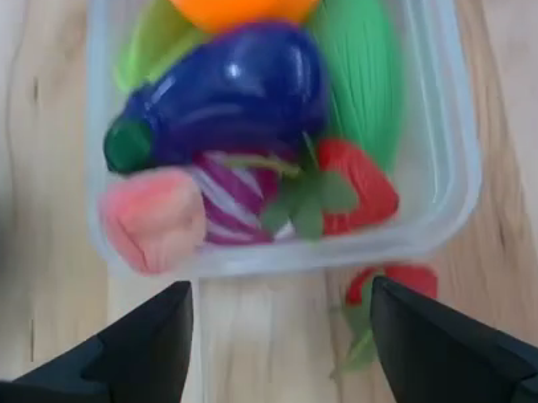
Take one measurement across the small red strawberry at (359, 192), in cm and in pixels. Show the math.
Actual size ≈ 2.3 cm
Endpoints: (355, 145), (362, 225)
Size in pixels = √((362 - 355)² + (225 - 145)²) = 80 px
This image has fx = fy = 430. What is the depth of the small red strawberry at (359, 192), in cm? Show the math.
Depth = focal length · actual size / size in pixels = 430 · 2.3 / 80 = 12.4 cm
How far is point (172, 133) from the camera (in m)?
0.12
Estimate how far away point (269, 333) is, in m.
0.17
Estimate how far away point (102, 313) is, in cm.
19.4
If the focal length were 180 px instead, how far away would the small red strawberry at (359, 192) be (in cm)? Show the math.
Depth = focal length · actual size / size in pixels = 180 · 2.3 / 80 = 5.2 cm
